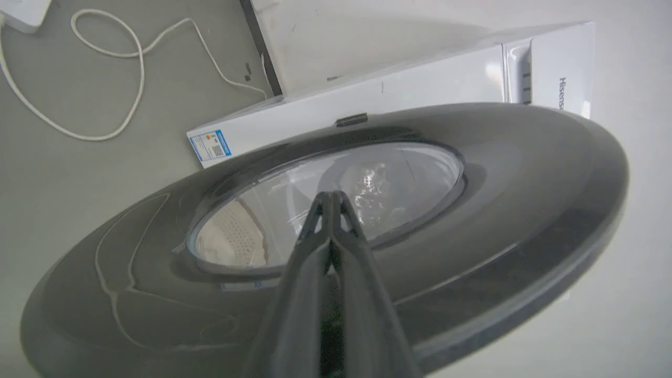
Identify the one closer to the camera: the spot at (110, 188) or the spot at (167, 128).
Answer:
The spot at (110, 188), I think.
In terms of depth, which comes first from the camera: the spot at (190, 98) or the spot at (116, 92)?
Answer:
The spot at (116, 92) is nearer.
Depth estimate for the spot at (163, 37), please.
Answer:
About 649 mm.
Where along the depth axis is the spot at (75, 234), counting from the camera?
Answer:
About 439 mm.
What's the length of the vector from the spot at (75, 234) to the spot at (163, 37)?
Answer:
The distance is about 539 mm.
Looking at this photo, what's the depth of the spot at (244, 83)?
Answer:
918 mm, roughly.
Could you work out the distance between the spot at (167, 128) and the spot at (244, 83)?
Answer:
approx 389 mm
